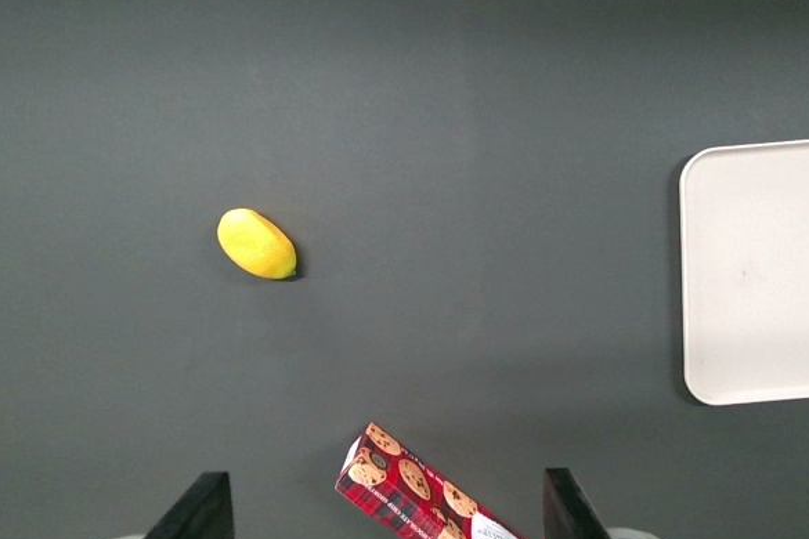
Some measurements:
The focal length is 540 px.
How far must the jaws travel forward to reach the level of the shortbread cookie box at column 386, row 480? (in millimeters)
Close to 313 mm.
